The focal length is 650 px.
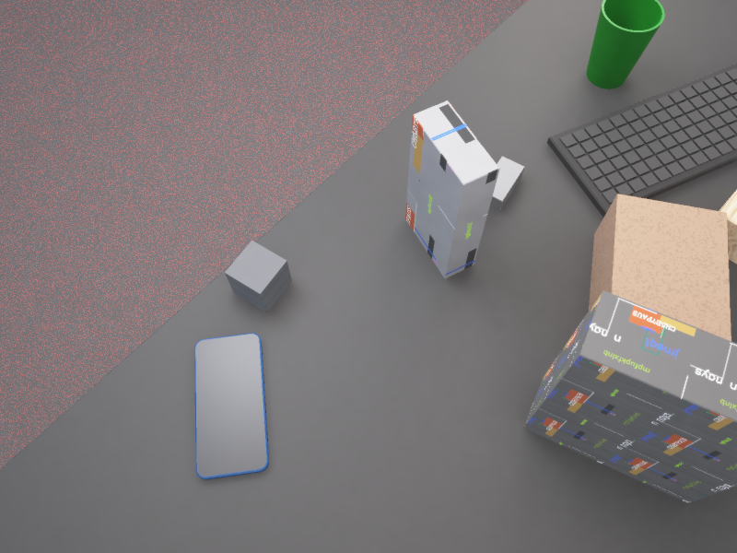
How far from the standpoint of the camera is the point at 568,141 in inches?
32.78

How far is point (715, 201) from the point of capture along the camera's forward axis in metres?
0.81

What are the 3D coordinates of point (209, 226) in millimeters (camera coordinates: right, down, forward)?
(-404, -128, 1651)

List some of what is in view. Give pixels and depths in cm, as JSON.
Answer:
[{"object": "block", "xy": [506, 182], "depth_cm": 79.7}, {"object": "cup", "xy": [621, 42], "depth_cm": 81.5}, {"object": "box", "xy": [448, 187], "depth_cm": 63.2}, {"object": "cube", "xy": [259, 276], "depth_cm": 71.1}]

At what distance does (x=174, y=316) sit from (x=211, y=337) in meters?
0.05

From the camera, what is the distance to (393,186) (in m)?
0.82

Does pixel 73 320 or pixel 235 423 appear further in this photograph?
pixel 73 320

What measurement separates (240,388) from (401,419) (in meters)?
0.17

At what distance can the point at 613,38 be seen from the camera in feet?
2.67

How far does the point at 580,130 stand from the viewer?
841 mm

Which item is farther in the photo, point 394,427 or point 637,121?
point 637,121

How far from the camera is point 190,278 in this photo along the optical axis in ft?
5.19

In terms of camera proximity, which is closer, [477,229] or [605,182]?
[477,229]

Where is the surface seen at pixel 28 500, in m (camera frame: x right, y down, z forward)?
(-0.342, 0.224, 0.651)

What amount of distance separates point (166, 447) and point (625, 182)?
620 mm

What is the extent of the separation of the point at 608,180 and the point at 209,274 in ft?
3.43

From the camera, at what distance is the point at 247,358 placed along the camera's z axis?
0.71 meters

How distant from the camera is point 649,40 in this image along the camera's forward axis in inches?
32.16
